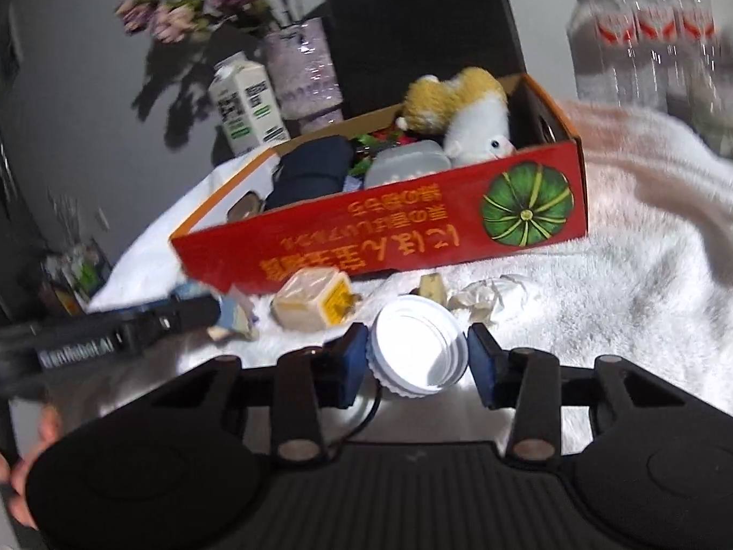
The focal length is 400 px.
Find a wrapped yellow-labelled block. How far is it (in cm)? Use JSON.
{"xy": [312, 300], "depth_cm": 24.6}
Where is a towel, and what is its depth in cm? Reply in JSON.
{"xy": [686, 281], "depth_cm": 18.5}
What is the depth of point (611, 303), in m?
0.198
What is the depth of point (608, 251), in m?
0.233
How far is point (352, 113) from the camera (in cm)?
59.5
